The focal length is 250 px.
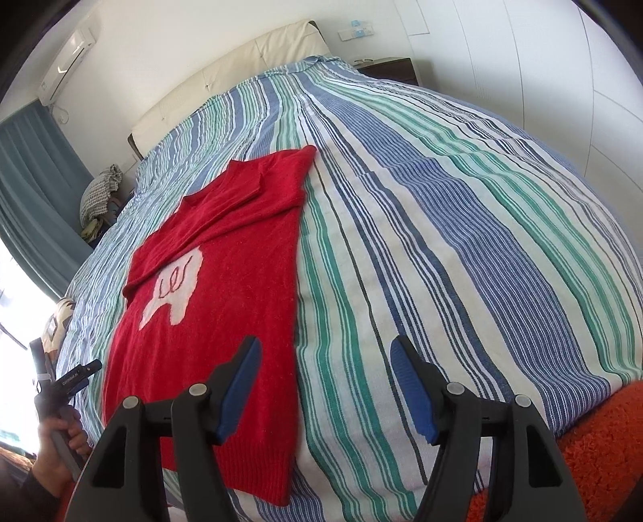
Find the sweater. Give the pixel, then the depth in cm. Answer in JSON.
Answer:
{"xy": [209, 289], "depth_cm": 24.1}

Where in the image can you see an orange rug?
[595, 450]

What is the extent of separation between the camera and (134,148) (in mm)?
1465

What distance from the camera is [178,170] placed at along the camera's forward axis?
38.25 inches

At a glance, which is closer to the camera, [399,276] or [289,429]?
[289,429]

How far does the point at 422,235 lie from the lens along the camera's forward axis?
186mm

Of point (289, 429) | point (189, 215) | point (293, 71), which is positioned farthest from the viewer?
point (293, 71)

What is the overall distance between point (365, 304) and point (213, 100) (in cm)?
177.3

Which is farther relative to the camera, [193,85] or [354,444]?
[193,85]

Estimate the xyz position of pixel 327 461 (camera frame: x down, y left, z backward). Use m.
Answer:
(0.114, -0.002, -0.122)

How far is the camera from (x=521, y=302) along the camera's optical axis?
120 mm

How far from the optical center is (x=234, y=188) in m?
0.378

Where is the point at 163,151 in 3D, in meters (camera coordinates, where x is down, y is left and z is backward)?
(-0.873, 1.124, -1.305)

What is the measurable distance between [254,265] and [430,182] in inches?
7.49

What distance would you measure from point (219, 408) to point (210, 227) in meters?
0.313

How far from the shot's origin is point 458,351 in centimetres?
12.5

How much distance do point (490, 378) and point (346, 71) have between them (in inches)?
56.36

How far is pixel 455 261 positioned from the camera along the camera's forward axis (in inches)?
6.27

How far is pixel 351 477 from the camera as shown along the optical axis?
0.372 feet
